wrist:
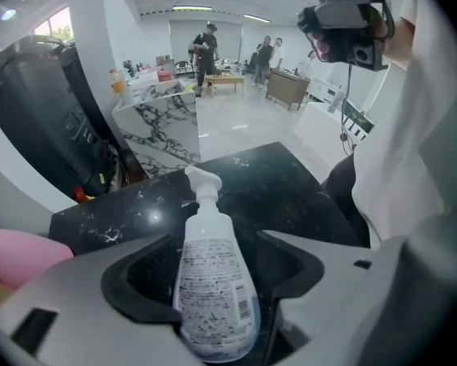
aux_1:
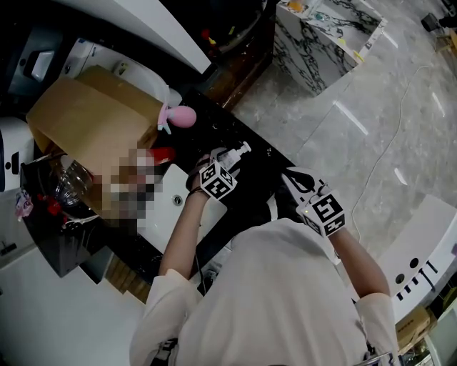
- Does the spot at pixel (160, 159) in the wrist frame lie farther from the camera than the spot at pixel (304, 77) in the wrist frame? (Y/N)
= N
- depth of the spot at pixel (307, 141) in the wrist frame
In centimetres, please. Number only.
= 182
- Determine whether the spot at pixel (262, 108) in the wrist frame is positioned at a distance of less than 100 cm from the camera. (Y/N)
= N
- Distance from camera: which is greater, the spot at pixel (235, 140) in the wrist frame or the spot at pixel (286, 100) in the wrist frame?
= spot at pixel (286, 100) in the wrist frame
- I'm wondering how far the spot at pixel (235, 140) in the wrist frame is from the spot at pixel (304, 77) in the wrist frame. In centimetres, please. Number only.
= 267
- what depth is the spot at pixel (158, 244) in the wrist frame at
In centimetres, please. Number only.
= 6
